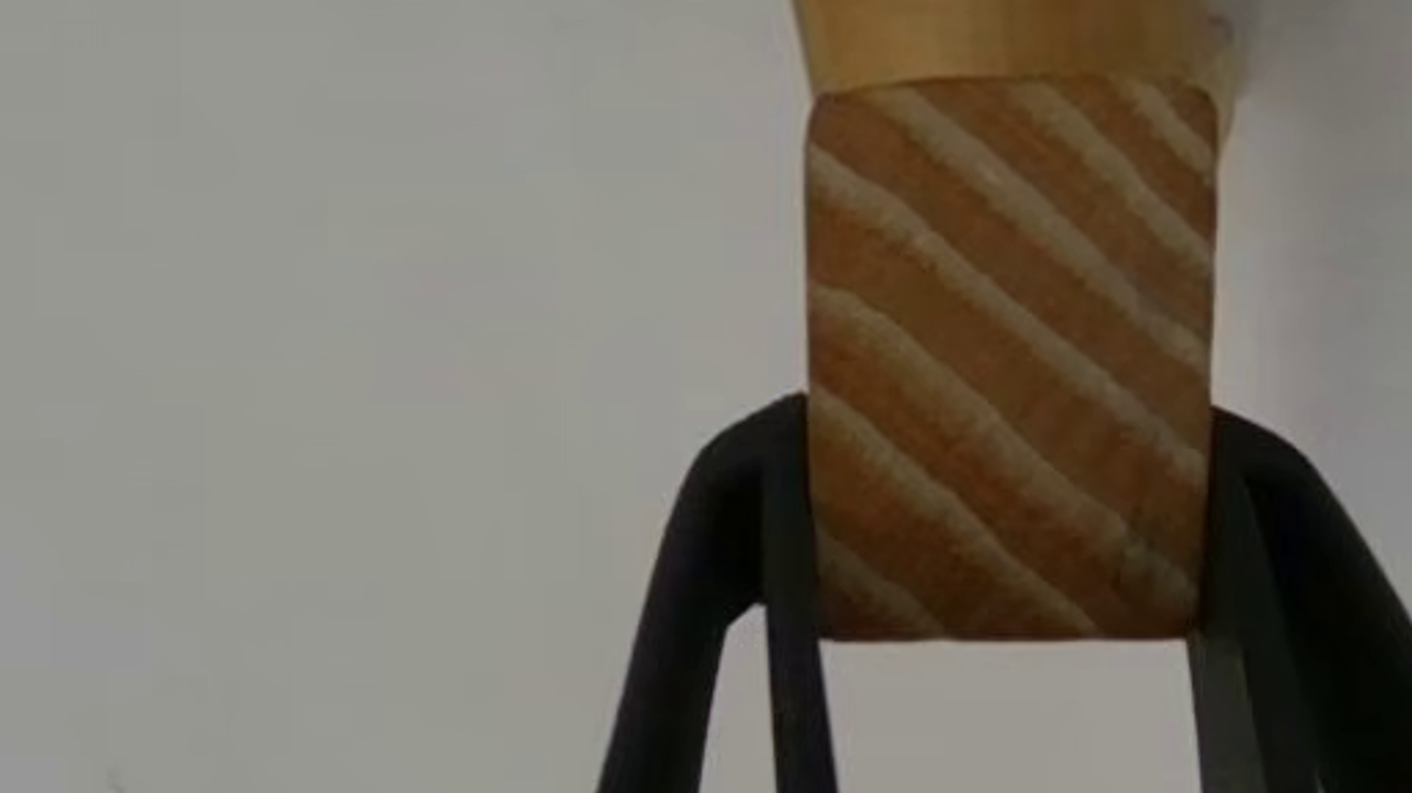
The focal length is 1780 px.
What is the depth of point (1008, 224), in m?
0.106
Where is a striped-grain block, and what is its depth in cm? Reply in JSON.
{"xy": [1008, 194], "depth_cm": 10.5}
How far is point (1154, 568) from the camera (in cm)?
11.1
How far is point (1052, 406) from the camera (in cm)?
10.8
